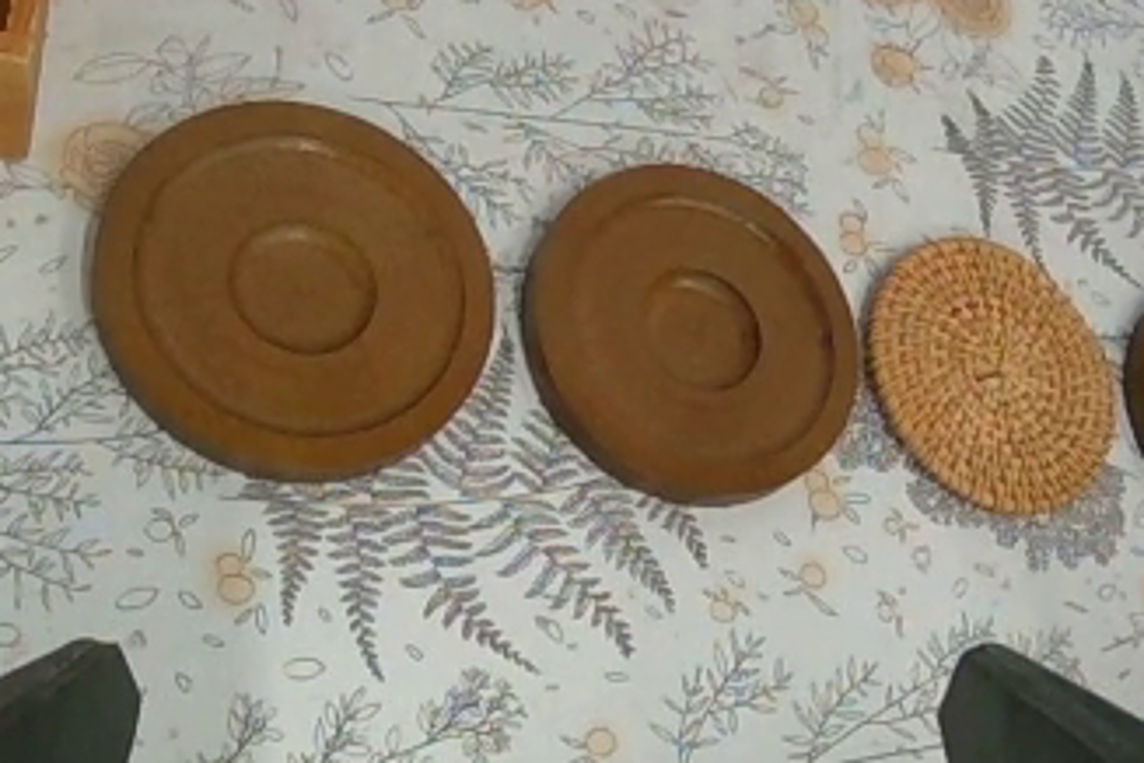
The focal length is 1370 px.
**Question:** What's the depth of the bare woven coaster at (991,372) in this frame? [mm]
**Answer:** That's 454 millimeters.

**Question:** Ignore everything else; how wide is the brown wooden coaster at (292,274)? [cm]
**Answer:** 10.7 centimeters, roughly.

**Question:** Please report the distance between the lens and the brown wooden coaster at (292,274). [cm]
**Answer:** About 37.3 centimeters from the camera.

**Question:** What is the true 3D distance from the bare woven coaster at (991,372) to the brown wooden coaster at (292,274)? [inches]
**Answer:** Estimated: 9.2 inches.

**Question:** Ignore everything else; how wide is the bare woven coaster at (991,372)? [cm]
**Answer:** 9.9 centimeters

